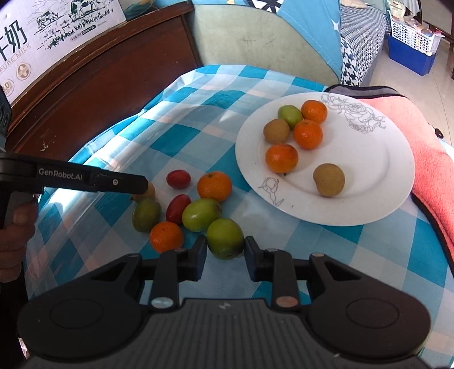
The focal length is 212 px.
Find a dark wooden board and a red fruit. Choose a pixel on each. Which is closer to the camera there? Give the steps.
Dark wooden board: pixel (99, 84), depth ≈ 28.8 cm
Red fruit: pixel (178, 178), depth ≈ 21.8 cm
Comparison: 21.8 < 28.8
Closer to the camera: red fruit
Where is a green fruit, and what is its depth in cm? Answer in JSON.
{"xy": [225, 237], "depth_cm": 13.6}
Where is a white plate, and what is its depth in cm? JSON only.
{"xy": [369, 169], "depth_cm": 17.7}
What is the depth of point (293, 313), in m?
0.052
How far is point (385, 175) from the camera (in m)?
0.164
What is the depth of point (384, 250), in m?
0.137
